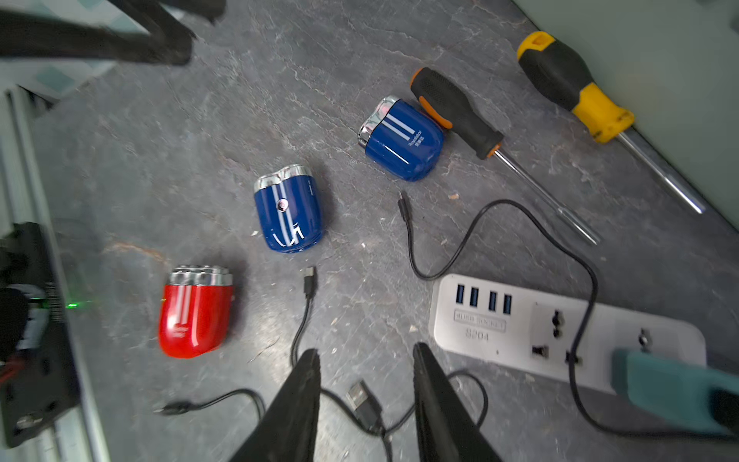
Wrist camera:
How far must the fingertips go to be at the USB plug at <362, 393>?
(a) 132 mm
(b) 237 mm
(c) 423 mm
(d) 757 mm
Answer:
a
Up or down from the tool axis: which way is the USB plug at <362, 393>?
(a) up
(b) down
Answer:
b
